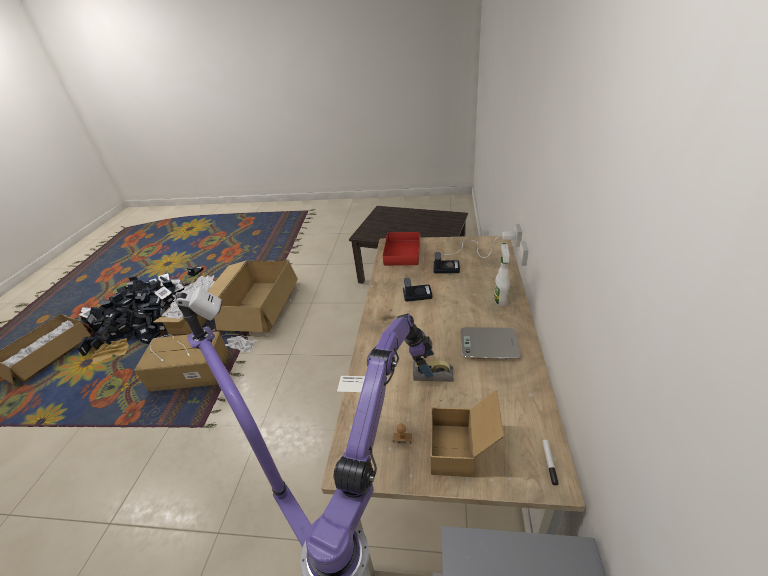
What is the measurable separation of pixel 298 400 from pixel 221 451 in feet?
1.701

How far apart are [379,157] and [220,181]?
2.103m

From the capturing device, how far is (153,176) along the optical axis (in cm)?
519.9

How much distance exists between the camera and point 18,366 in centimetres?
285.7

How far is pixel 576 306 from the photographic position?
116.8 centimetres

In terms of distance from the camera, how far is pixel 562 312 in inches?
51.30

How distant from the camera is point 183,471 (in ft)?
7.351

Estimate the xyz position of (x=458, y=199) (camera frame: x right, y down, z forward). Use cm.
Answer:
(88.9, -105.6, 475.6)

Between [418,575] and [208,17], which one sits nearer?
[418,575]

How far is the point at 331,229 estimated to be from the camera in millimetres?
4432

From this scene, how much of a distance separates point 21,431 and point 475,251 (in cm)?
307.5

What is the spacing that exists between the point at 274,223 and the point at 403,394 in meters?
3.688

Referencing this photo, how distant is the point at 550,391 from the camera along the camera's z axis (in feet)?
4.585

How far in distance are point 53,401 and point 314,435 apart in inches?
75.30

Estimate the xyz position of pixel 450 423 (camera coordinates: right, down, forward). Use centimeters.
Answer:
(21.8, 44.5, 130.8)

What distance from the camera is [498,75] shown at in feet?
8.831

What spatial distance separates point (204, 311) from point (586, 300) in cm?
101.1

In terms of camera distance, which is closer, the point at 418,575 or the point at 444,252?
the point at 418,575

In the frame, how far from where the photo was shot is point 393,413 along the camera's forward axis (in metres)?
1.383

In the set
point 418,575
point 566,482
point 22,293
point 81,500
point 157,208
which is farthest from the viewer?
point 157,208

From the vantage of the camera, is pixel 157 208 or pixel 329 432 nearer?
pixel 329 432

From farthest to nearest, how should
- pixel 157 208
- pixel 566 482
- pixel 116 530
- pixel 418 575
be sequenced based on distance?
pixel 157 208
pixel 116 530
pixel 418 575
pixel 566 482

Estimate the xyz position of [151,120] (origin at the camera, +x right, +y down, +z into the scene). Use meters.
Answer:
(-2.774, -1.999, 4.756)
